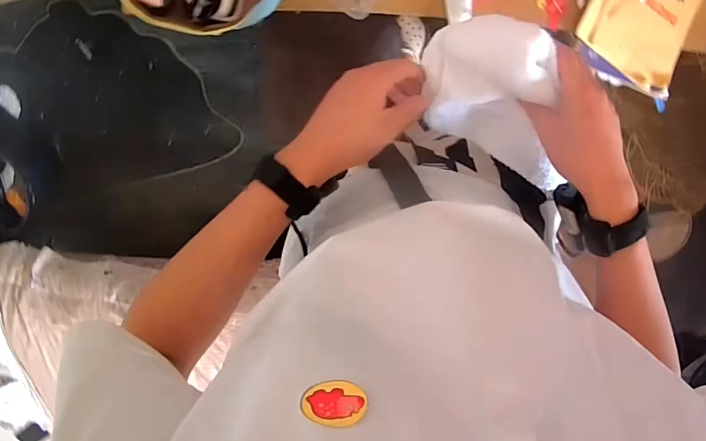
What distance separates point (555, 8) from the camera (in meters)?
0.60

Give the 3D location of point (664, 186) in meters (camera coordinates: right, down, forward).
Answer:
(1.230, -0.095, 1.546)

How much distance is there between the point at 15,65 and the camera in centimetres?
118.0

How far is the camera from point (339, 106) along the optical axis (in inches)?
15.40

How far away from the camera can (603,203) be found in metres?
0.36

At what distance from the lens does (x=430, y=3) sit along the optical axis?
58.1 cm

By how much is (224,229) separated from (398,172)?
19.2 centimetres

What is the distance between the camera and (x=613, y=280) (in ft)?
1.22

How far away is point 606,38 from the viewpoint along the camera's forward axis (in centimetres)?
59.7

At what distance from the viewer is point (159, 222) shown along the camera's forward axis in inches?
56.74

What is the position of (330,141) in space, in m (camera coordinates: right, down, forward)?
(-0.020, -0.068, 0.397)

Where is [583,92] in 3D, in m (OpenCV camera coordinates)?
(0.199, -0.107, 0.354)

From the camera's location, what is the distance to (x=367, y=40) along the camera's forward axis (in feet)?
2.68

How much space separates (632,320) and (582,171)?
15.0cm
